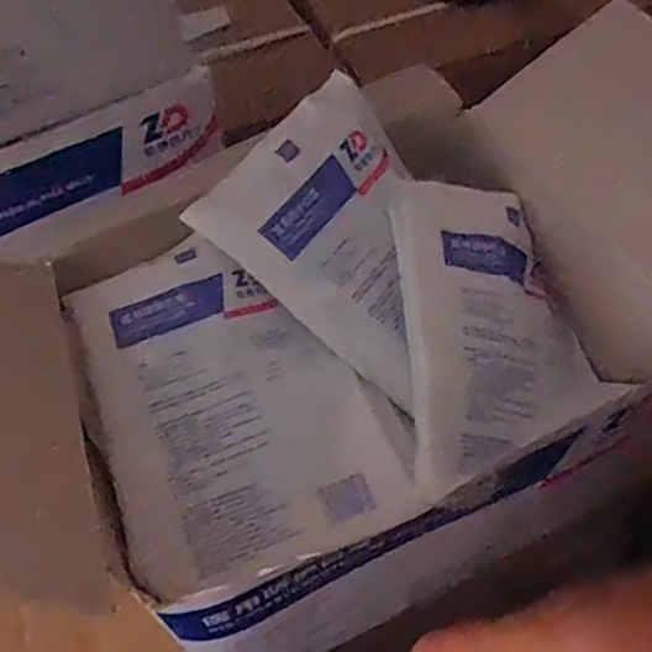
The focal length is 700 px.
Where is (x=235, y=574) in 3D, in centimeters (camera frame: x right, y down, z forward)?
(-4.0, 11.0, 30.8)

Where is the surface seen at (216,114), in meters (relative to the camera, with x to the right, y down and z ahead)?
(-0.074, -0.144, 0.472)

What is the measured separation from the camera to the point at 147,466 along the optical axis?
326mm

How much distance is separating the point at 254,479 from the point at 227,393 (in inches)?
1.77

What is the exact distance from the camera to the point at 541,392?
35.8 centimetres

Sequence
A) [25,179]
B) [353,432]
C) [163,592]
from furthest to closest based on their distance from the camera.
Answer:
[25,179]
[353,432]
[163,592]

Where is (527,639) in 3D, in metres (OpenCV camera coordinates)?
(0.065, 0.101, 0.225)

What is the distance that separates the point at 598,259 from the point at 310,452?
0.190 metres

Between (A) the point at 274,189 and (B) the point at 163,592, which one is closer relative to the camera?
(B) the point at 163,592

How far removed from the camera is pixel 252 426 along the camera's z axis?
1.109ft

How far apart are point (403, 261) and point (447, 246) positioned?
0.092ft

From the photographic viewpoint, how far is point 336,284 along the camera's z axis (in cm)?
35.3

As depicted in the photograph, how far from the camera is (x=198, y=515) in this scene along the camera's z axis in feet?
1.045

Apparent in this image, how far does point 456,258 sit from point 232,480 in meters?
0.161

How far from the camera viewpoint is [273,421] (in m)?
0.339

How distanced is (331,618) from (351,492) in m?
0.108

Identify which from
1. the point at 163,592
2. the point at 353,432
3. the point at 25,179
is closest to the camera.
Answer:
the point at 163,592

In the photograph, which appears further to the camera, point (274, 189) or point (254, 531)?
point (274, 189)

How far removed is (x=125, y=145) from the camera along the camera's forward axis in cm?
45.0

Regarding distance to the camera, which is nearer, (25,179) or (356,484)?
(356,484)

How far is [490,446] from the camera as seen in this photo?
33.1 centimetres

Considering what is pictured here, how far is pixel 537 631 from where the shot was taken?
0.737 ft

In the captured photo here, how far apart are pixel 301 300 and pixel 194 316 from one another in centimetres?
5.6
